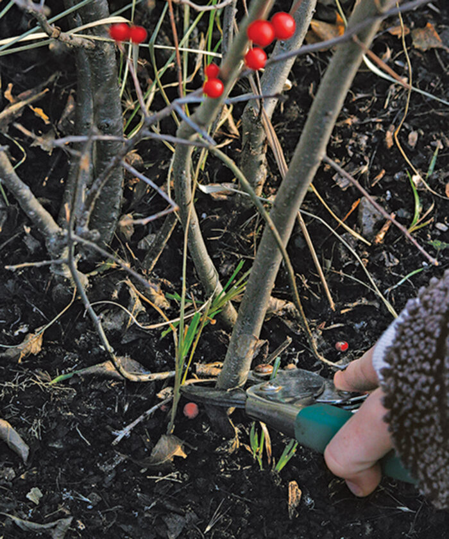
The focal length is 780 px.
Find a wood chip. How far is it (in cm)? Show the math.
Position in the image: (294, 499)
Edges: (292, 518), (294, 481)
Size in the image = √((294 - 292)² + (518 - 481)²) = 37 px
Physical size ≈ 3.3 cm
Distance from the camera = focal length · physical size / size in the image = 780 · 3.3 / 37 = 69.6 cm
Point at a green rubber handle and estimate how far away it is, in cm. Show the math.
Position in the image: (325, 430)
Edges: (298, 413), (415, 481)
Size in the image = √((415 - 298)² + (481 - 413)²) = 135 px
Physical size ≈ 10.3 cm
Distance from the camera = focal length · physical size / size in the image = 780 · 10.3 / 135 = 59.5 cm
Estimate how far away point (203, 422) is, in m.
0.71
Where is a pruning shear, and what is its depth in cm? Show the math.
Position in the image: (296, 409)
Edges: (183, 386), (414, 480)
Size in the image = √((414 - 183)² + (480 - 386)²) = 249 px
Physical size ≈ 20.6 cm
Distance from the camera = focal length · physical size / size in the image = 780 · 20.6 / 249 = 64.5 cm
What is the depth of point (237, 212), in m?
0.77
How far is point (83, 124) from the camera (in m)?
0.73
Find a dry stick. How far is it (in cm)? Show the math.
Position in the image: (98, 321)
Edges: (67, 228), (138, 380)
Size in the image = √((138 - 67)² + (380 - 228)²) = 168 px
Physical size ≈ 13.3 cm
Distance from the camera = focal length · physical size / size in the image = 780 · 13.3 / 168 = 61.8 cm
